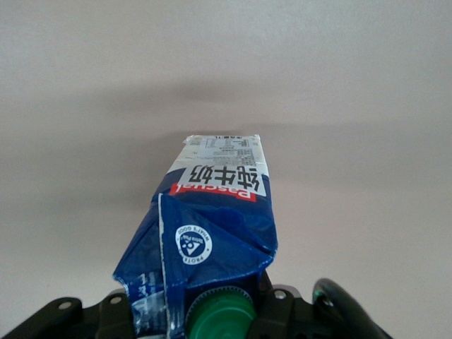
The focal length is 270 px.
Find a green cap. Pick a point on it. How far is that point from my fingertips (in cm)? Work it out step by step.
Where the fingertips would meet: pixel (209, 270), depth ≈ 16.4 cm
Green cap: pixel (219, 318), depth ≈ 10.3 cm
Ahead = object depth - fingertip depth = 10.3 - 16.4 = -6.1 cm
Right of the fingertips ≈ 0.8 cm
Down from the fingertips ≈ -0.4 cm
Total distance = √(ahead² + right² + down²) = √((-6.1)² + 0.8² + (-0.4)²) = 6.2 cm
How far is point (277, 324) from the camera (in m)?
0.090
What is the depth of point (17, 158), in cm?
36.5
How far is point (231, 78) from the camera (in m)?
0.324
